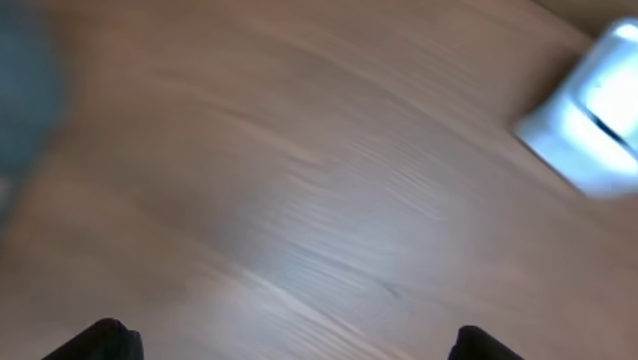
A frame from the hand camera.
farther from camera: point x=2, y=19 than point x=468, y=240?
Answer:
no
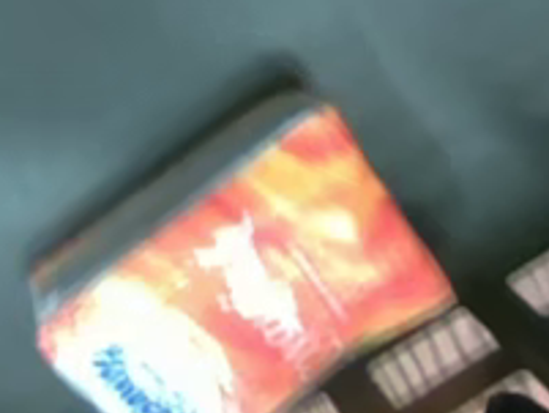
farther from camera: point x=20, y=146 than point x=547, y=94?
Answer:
no
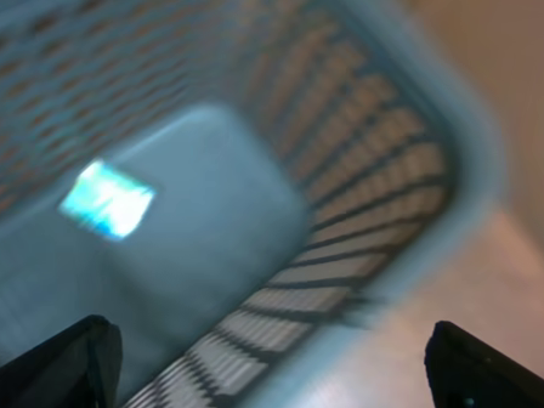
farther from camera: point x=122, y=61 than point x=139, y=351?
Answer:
no
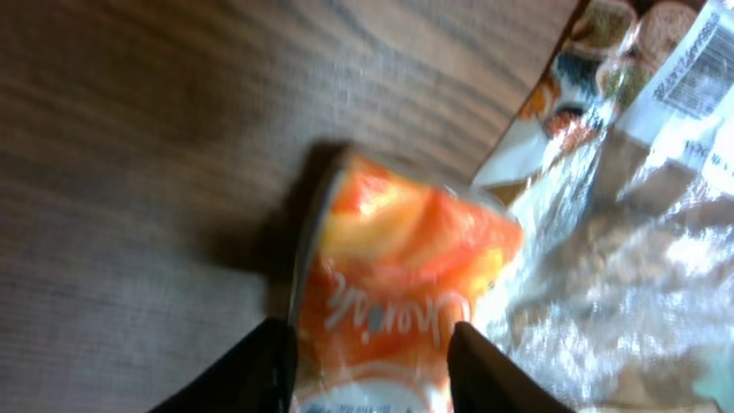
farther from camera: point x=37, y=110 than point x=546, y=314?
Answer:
no
